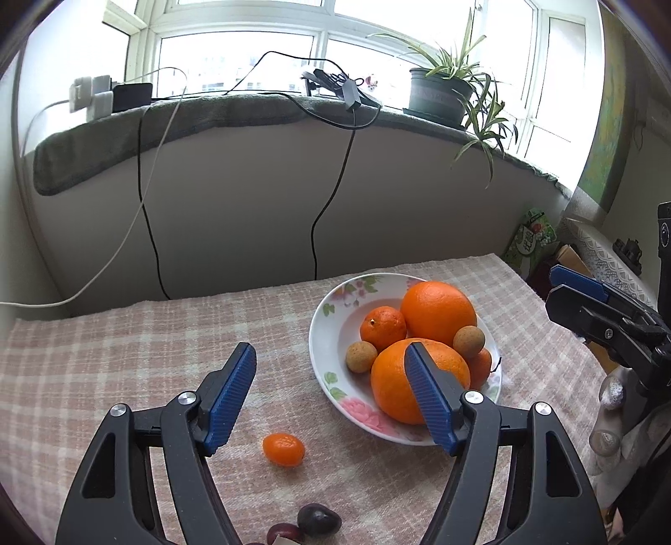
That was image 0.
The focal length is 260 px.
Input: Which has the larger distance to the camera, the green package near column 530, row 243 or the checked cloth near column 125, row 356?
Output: The green package.
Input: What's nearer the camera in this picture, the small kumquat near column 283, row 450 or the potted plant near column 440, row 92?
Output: The small kumquat.
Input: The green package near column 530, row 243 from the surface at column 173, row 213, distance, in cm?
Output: 90.3 cm.
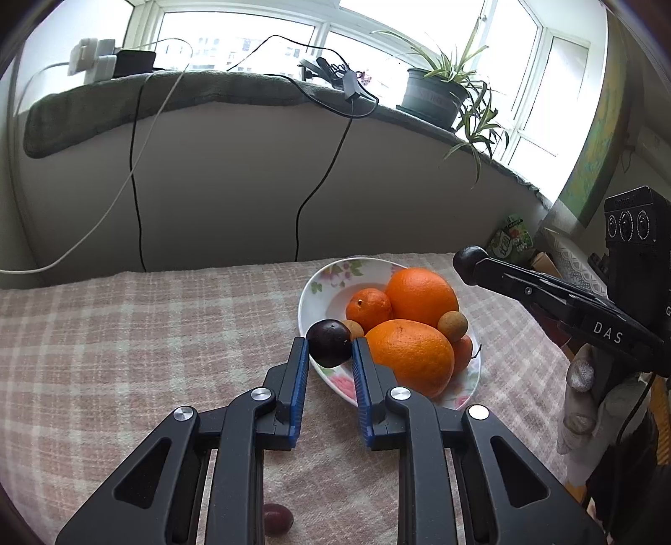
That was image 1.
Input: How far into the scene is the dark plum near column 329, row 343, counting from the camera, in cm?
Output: 11.7 cm.
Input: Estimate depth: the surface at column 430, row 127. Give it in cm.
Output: 38.2 cm.
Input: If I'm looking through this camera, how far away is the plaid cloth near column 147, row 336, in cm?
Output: 17.1 cm.
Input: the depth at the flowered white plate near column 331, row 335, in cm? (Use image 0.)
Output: 21.1 cm.
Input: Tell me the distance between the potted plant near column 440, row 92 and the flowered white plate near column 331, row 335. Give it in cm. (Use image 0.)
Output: 49.0 cm.
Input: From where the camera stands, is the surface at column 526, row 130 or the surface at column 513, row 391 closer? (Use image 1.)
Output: The surface at column 513, row 391.
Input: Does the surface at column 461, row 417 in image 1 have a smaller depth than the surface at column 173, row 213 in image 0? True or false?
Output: True.
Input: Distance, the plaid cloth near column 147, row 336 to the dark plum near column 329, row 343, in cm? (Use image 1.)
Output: 16.2 cm.
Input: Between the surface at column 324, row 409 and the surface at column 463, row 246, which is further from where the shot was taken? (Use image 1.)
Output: The surface at column 463, row 246.
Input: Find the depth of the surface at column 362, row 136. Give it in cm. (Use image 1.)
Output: 35.2 cm.
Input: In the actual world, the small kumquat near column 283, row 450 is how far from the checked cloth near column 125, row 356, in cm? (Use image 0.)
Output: 16.7 cm.
